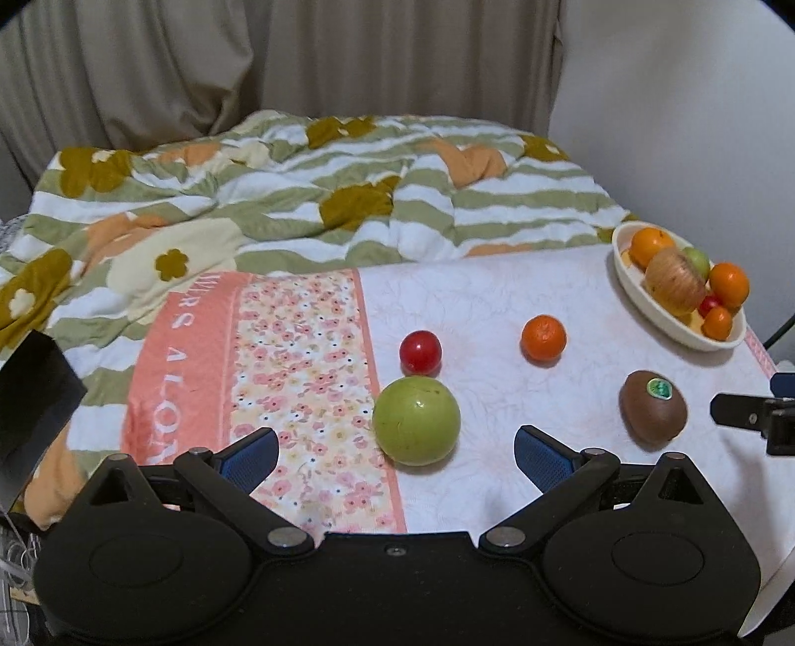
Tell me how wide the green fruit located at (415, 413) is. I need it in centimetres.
5.0 cm
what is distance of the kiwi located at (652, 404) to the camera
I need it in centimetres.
22.0 cm
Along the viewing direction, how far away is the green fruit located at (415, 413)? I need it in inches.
7.9 in
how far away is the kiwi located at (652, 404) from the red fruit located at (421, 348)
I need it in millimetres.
177 mm
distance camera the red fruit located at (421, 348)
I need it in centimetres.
25.6 cm
